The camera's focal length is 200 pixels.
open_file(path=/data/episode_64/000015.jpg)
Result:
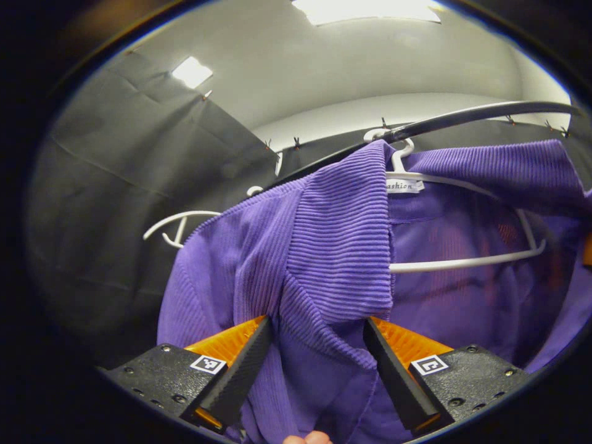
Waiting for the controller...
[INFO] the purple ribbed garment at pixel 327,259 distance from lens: 12.7 centimeters
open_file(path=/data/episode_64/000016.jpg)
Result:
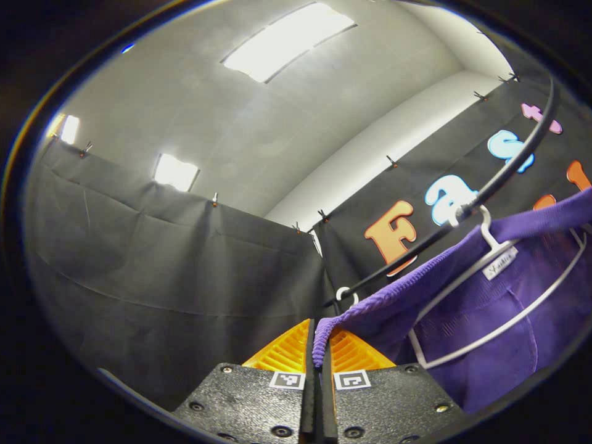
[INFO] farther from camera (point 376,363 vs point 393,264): Point 393,264
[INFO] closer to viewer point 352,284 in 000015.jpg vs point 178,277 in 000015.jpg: Point 352,284 in 000015.jpg
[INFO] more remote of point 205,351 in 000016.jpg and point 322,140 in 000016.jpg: Point 322,140 in 000016.jpg
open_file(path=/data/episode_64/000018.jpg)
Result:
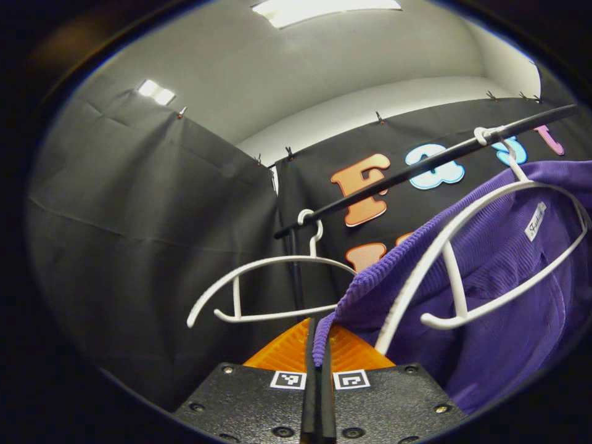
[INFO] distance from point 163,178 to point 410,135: 97.7 centimeters
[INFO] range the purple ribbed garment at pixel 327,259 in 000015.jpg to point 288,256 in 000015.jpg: 2.8 centimeters
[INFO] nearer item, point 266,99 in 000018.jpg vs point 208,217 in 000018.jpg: Point 208,217 in 000018.jpg
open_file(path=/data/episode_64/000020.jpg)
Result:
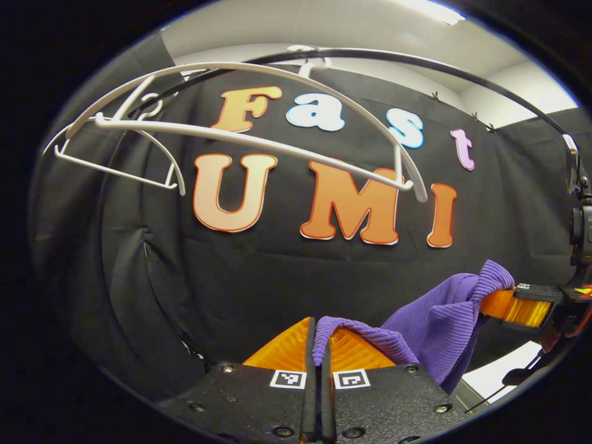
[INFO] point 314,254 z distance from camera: 64.9 centimeters
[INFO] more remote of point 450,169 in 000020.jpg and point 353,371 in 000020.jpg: Point 450,169 in 000020.jpg
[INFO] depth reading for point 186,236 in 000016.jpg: 66.3 centimeters
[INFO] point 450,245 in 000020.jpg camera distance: 63.7 centimeters
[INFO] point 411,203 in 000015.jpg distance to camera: 16.0 centimeters
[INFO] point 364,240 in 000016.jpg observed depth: 91.7 centimeters
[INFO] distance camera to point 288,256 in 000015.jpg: 13.5 centimeters
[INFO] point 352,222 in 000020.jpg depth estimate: 65.0 centimeters
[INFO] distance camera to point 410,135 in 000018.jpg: 69.2 centimeters
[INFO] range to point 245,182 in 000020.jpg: 66.4 centimeters
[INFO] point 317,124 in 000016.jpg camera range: 155.3 centimeters
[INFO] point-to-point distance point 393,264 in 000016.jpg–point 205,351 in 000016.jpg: 60.6 centimeters
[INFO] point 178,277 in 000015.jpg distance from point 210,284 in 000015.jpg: 3.0 centimeters
